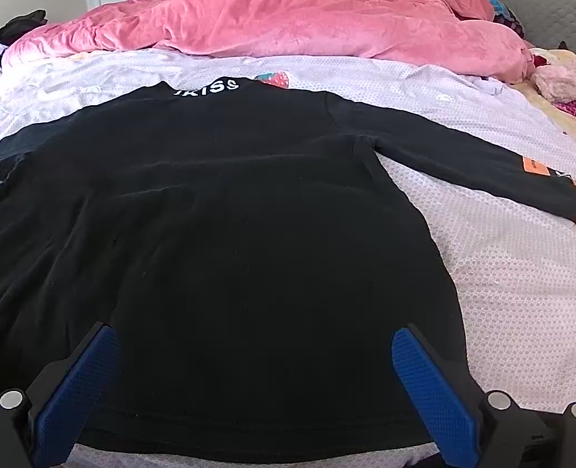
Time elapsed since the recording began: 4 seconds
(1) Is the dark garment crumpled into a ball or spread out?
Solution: Spread out
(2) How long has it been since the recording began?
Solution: It has been 4 seconds since the recording began.
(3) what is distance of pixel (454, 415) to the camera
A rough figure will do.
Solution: 68 mm
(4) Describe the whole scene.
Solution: A black top lies with its sleeves stretched out to the sides on a light, patterned sheet. Pink fabric is bunched up along the far side. Gripper fingers with blue pads reach in from the lower left and lower right.
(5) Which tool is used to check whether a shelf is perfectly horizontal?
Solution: A spirit level
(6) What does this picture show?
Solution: It shows a black long-sleeved garment laid out on a pale patterned sheet, with two blue-padded gripper fingers at the bottom edge.
